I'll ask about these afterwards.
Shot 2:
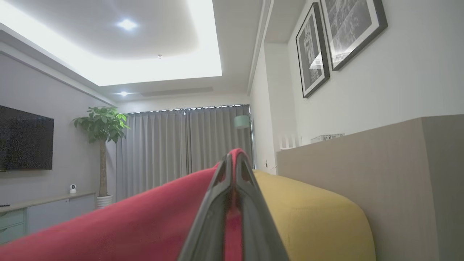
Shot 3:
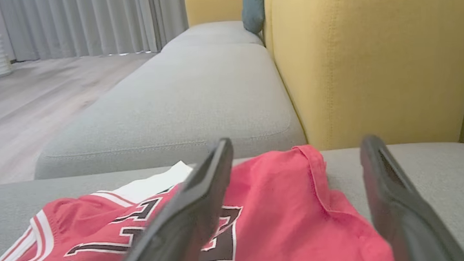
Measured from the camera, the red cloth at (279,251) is 0.29m away.
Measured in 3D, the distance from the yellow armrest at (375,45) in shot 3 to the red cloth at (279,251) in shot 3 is 0.40m.
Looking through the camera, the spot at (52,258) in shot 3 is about 0.29m away.
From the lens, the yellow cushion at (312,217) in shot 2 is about 0.57m away.
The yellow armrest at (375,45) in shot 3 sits 0.52m from the camera.
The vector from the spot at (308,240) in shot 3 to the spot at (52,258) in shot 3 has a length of 0.22m.
